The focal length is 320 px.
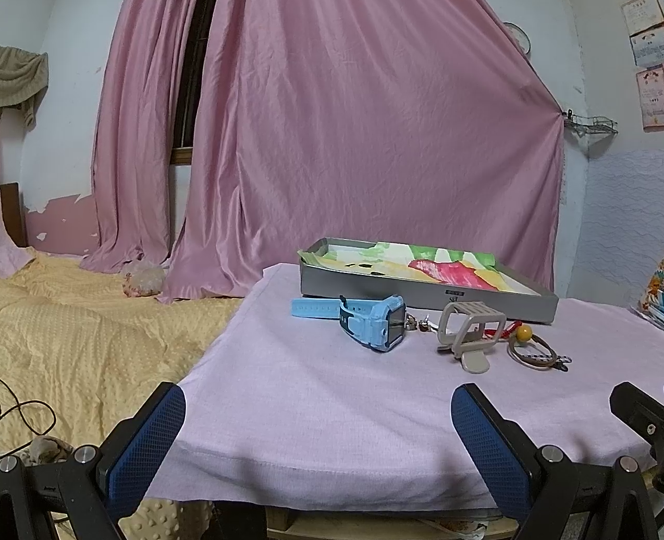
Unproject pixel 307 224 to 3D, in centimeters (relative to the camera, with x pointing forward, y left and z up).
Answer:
(115.3, 8.9, 16.6)

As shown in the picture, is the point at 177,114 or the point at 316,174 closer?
the point at 316,174

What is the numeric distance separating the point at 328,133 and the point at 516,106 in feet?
2.691

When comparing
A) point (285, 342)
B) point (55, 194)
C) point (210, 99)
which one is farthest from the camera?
point (55, 194)

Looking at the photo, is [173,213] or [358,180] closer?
[358,180]

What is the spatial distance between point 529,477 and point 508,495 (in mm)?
11

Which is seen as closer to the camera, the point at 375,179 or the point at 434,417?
the point at 434,417

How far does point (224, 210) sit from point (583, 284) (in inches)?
63.85

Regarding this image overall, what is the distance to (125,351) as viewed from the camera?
0.629 m

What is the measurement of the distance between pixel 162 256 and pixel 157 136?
1.843 feet

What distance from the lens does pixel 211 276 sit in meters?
0.972

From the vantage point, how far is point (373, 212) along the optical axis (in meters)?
1.180

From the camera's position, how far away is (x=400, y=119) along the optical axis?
1.127m

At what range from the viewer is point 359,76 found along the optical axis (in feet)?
3.605

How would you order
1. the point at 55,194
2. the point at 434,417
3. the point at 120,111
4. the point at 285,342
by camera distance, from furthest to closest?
the point at 55,194 > the point at 120,111 > the point at 285,342 > the point at 434,417

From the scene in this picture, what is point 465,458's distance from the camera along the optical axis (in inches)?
5.66

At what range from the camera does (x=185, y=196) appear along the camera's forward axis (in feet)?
4.454

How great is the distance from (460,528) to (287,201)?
3.610 ft

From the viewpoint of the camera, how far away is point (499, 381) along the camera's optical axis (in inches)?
8.94

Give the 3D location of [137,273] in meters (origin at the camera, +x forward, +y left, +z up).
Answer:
(1.137, 0.789, -0.002)

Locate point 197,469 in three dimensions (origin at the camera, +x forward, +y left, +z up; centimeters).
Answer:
(14.2, 7.5, -11.1)

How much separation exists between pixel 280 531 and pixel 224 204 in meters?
1.073

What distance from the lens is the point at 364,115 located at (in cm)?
112.5
